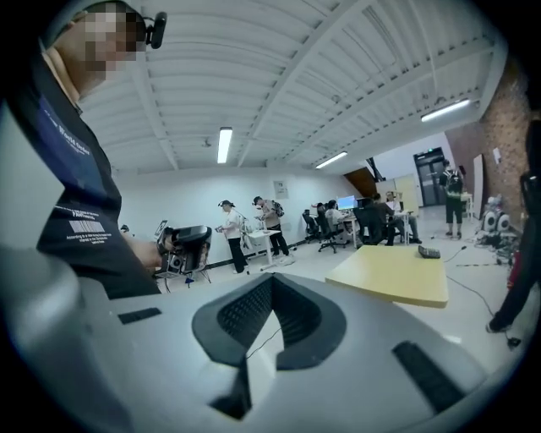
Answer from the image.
If I drew a straight line from point (270, 172) to point (281, 126), how long would it be, in m? Reply in plain English.
=> Measured point to point, point (270, 172) and point (281, 126) are 1.61 m apart.
If I drew a straight line from point (193, 150) to point (357, 271), how long would it be, in m? Reply in plain English.
=> Measured point to point, point (193, 150) and point (357, 271) are 3.50 m apart.
If I drew a straight line from point (286, 265) to point (183, 138), how long would it be, in m? Reply in plain English.
=> Measured point to point, point (286, 265) and point (183, 138) are 3.34 m apart.
Compute the depth of point (193, 150) in camera coordinates. [m] Reply in plain English.
=> Looking through the camera, point (193, 150) is about 2.56 m away.
What's the range from the camera to point (183, 138), in m? Reply in plain English.
=> Judging by eye, point (183, 138) is 2.03 m from the camera.
What margin of depth does point (270, 172) have over point (286, 265), in m? Reply in plain English.
=> Relative to the camera, point (270, 172) is deeper than point (286, 265) by 1.30 m.
Find the depth of point (281, 126). [m] Reply in plain English.
=> Relative to the camera, point (281, 126) sits at a depth of 2.36 m.
Tell me which of point (275, 137) and point (357, 271) is more distant from the lens. Reply in plain English.
=> Of point (275, 137) and point (357, 271), the one farther from the camera is point (275, 137).
